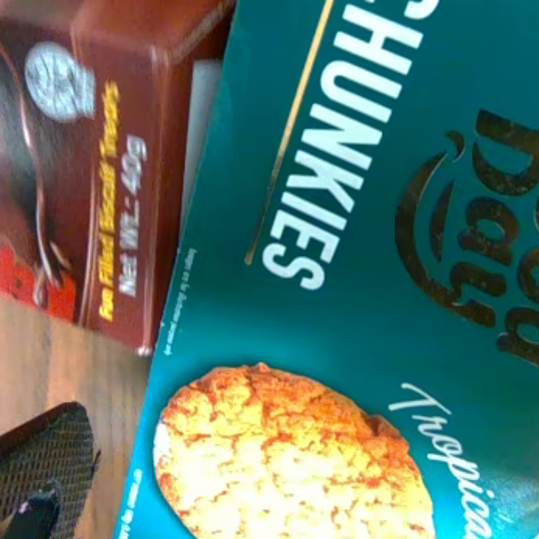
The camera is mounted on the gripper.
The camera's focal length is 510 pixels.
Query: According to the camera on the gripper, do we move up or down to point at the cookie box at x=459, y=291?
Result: up
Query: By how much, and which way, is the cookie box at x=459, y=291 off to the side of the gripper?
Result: 1.9 cm right
